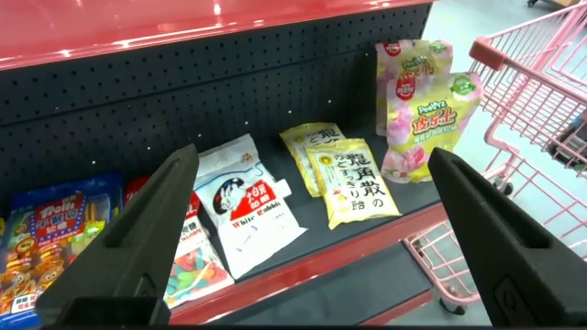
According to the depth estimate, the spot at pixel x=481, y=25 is 2639 mm from the camera.
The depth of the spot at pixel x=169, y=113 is 536 mm.
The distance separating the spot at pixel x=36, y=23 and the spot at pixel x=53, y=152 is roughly 448 mm.
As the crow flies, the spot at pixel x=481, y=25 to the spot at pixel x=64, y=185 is 3245 mm.
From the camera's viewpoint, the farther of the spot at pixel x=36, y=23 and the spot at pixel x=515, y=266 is the spot at pixel x=36, y=23.
